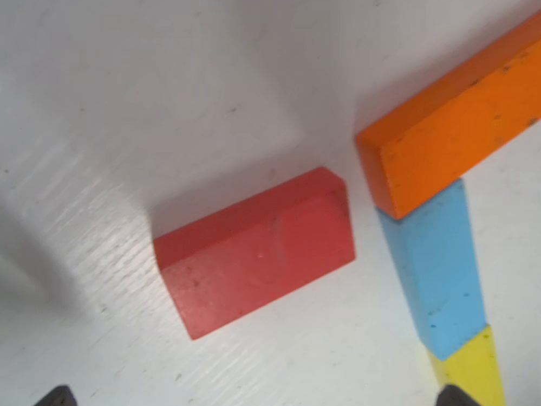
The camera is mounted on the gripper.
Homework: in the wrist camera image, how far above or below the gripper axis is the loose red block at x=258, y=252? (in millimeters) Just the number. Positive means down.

-22

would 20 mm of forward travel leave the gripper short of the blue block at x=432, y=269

Yes

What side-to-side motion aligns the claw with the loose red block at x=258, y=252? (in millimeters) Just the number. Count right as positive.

6

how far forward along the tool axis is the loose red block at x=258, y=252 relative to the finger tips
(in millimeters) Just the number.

28

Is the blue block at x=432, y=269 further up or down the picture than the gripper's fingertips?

Up

